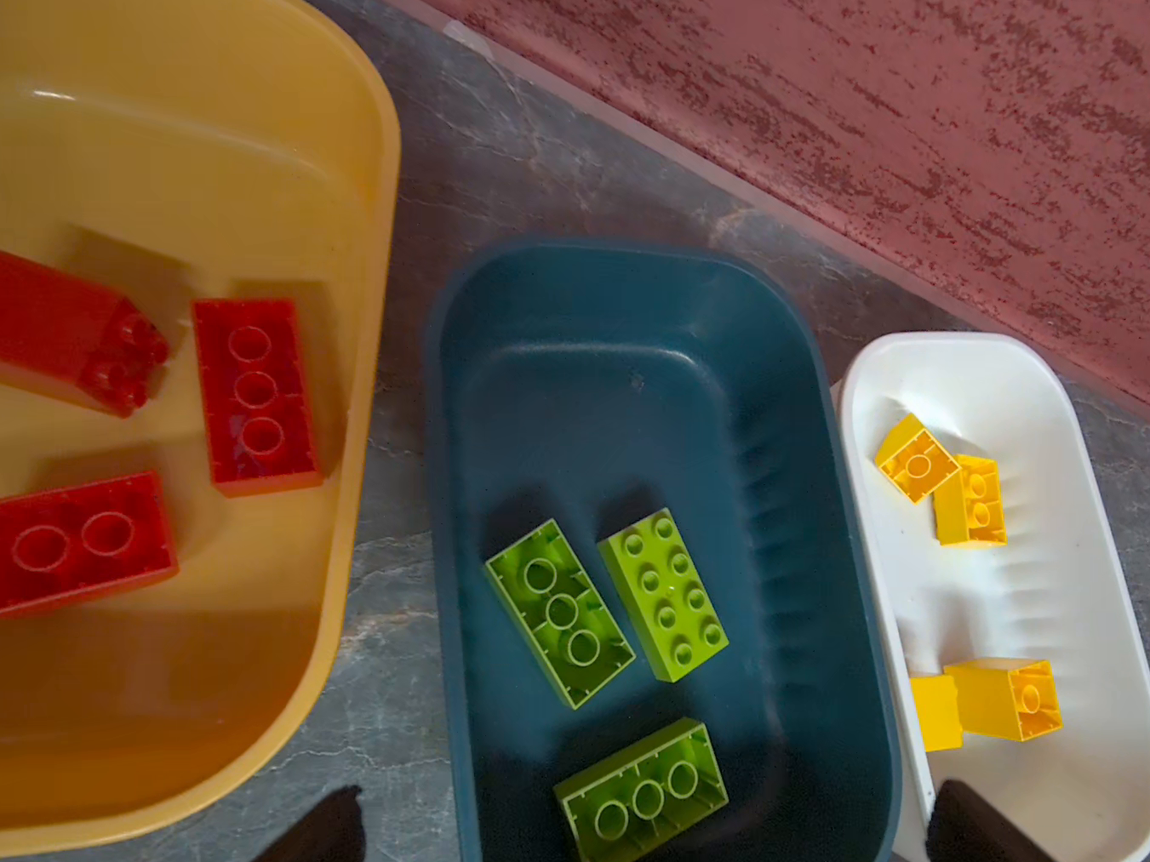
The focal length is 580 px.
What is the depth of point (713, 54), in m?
0.30
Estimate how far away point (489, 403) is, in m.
0.25
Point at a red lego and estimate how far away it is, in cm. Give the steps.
Location: (71, 545)
Endpoints: (57, 490), (78, 602)
Size in the image = sqrt((78 - 57)^2 + (602 - 490)^2) = 114 px
True size: about 3.4 cm
Distance from the camera = focal length * true size / size in the image = 580 * 3.4 / 114 = 17.3 cm
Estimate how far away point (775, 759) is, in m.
0.27
